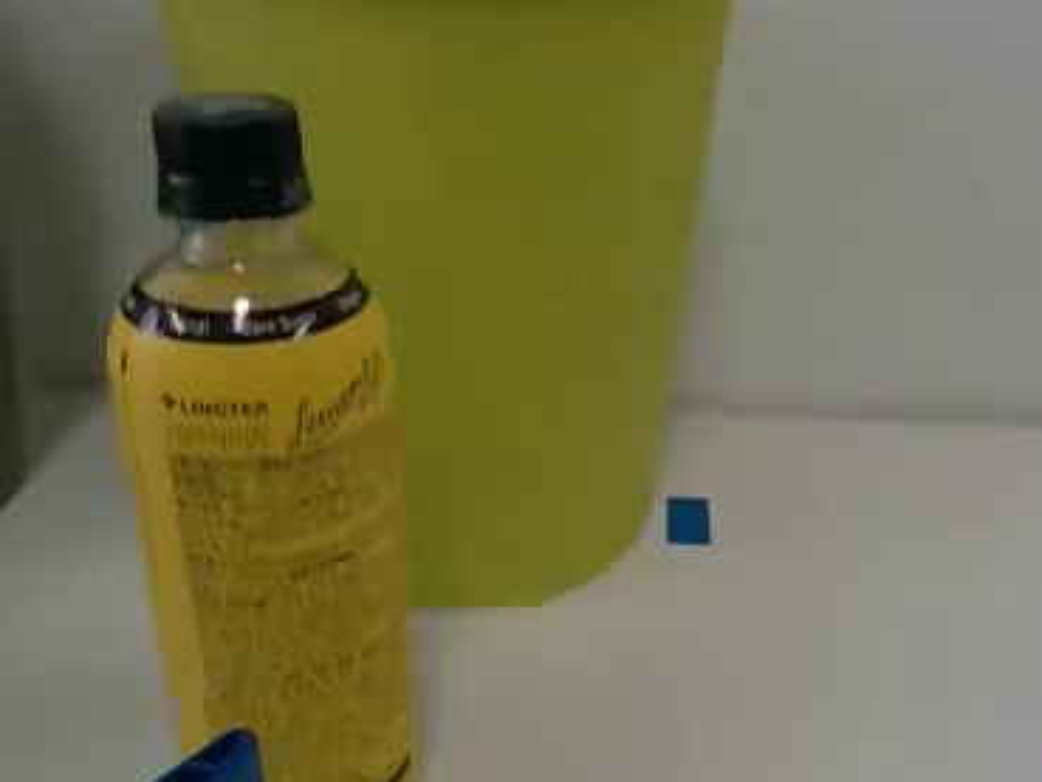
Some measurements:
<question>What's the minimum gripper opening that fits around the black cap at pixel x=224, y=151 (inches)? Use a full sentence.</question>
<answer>The real-world width of the black cap at pixel x=224, y=151 is close to 1.2 inches.</answer>
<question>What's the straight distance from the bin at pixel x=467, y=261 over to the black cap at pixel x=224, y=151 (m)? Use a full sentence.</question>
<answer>Measured in 3D, the distance from the bin at pixel x=467, y=261 to the black cap at pixel x=224, y=151 is 0.124 meters.</answer>
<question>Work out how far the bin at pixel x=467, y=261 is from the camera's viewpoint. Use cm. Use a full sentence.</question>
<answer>The depth of the bin at pixel x=467, y=261 is 34.7 centimeters.</answer>
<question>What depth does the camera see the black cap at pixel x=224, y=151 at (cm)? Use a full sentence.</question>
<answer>The black cap at pixel x=224, y=151 sits 22.6 centimeters from the camera.</answer>
